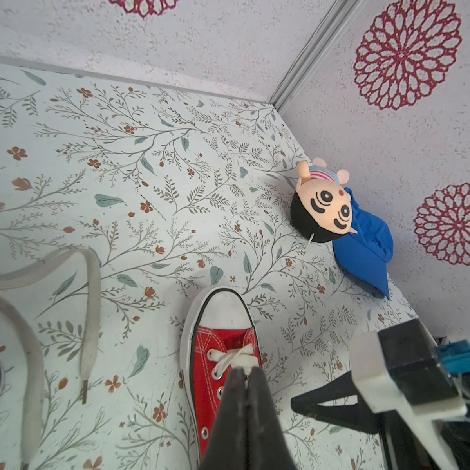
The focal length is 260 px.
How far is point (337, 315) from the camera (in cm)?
44.4
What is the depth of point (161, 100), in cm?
46.4
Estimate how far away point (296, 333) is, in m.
0.374
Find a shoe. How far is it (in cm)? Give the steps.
Pixel: (219, 340)
Opposite edges: (182, 376), (260, 361)
Apparent span = sqrt((260 - 182)^2 + (376 - 361)^2) = 79 px
True span ≈ 8.1 cm
Depth = focal length * true span / apparent span = 260 * 8.1 / 79 = 26.7 cm
